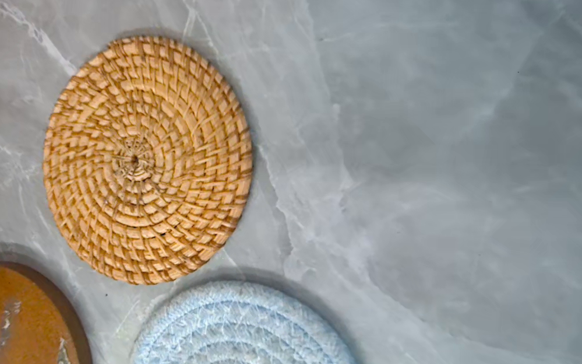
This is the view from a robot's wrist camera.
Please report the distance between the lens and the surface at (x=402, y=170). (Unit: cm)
17.1cm
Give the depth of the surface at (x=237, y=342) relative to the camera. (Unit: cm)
16.7cm
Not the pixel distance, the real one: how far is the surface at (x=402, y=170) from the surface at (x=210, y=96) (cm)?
8.2cm
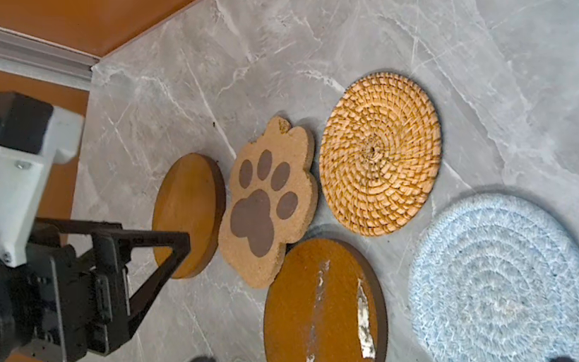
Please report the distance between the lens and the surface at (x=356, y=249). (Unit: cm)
33.7cm
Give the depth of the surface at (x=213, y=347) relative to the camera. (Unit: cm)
44.9cm
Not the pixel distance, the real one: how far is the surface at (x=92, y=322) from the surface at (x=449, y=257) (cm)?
21.6cm
